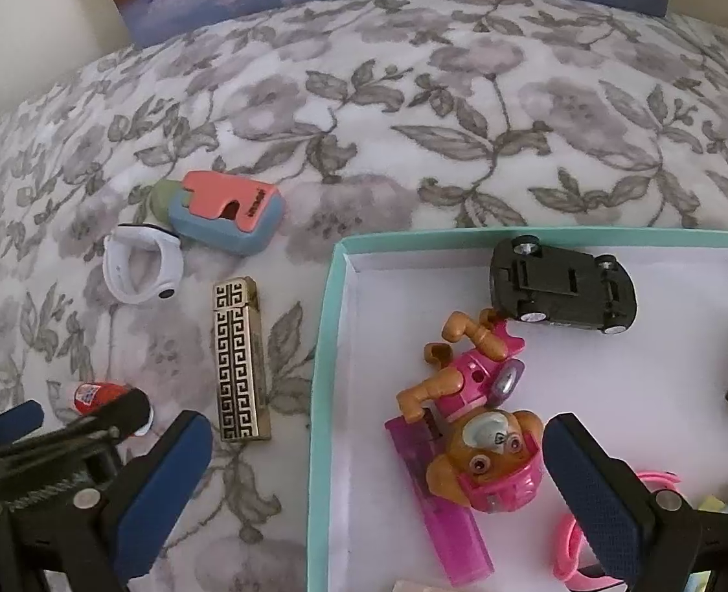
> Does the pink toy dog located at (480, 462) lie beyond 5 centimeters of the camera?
yes
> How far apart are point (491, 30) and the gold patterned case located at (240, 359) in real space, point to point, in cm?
29.6 centimeters
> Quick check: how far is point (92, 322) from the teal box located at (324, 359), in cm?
17.9 centimeters
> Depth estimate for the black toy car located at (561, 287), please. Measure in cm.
14.5 centimeters
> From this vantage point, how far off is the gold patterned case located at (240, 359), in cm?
17.8 centimeters
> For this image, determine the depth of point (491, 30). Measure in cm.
25.3 centimeters
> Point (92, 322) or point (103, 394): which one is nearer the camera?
point (103, 394)
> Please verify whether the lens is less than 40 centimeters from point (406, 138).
yes
